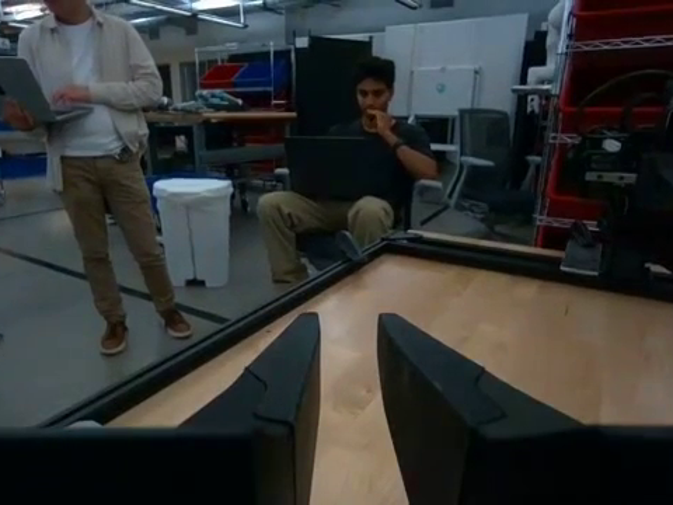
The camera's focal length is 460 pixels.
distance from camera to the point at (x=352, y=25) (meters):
5.27
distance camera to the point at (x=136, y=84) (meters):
1.70
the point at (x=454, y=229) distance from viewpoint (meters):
3.61
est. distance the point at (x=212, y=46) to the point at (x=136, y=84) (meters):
4.62
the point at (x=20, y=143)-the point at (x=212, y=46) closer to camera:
point at (x=20, y=143)
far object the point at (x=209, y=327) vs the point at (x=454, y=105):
point at (x=454, y=105)
